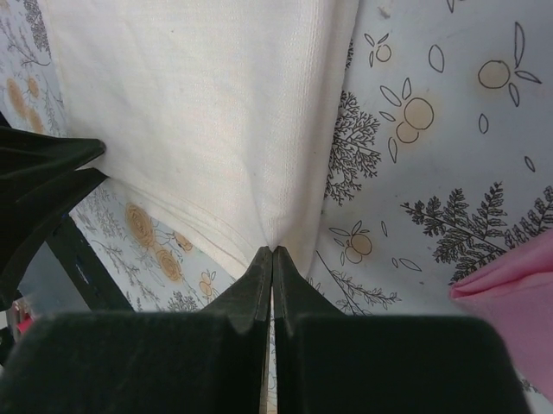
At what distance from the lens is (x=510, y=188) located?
0.108 m

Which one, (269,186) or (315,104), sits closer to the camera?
(315,104)

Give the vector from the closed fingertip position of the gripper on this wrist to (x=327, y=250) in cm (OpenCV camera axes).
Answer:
(2.5, 0.0, 1.4)

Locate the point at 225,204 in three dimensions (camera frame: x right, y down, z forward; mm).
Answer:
(-29, -3, 191)

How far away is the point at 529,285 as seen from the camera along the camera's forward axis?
101 millimetres

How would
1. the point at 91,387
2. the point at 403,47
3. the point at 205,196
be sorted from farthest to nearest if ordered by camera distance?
the point at 205,196
the point at 403,47
the point at 91,387

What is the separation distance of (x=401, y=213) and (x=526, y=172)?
0.141 ft

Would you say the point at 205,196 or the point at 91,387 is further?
the point at 205,196

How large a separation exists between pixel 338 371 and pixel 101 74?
25.1 cm

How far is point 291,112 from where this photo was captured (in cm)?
13.7

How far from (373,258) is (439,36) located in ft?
0.288

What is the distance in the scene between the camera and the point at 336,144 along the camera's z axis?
5.56 inches

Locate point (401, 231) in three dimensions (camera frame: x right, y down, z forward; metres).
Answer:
(0.050, 0.008, 0.137)

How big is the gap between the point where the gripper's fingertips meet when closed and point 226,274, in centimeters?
8.3

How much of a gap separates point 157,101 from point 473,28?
16.0 centimetres

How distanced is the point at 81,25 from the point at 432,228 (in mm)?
243

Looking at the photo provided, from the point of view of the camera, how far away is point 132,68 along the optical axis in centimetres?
20.1

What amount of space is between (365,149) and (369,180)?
0.042 feet

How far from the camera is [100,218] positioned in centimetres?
31.7

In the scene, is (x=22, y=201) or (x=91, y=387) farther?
(x=22, y=201)

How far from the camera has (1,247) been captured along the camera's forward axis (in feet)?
0.640

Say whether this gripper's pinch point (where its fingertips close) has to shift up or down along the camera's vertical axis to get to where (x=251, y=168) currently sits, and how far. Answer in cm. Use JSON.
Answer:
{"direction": "up", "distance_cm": 4.0}

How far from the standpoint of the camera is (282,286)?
9.6cm

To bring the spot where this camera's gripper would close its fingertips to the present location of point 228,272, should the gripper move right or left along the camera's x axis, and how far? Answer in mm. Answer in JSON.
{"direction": "left", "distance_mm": 29}

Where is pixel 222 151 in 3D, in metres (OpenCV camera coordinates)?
(-0.028, -0.031, 0.178)

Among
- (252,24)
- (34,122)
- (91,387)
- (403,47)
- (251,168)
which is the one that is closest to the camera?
(91,387)

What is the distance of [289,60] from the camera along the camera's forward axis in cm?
13.1
